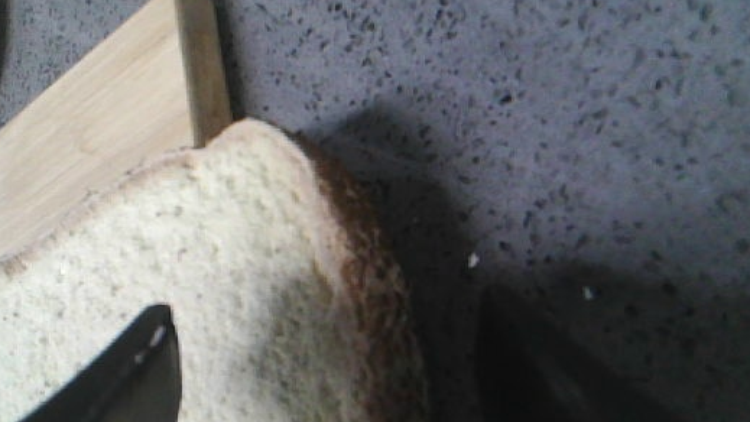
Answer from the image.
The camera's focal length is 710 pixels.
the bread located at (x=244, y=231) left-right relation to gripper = left
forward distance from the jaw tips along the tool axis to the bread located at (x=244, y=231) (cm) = 3.3
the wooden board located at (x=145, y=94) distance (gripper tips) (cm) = 12.3
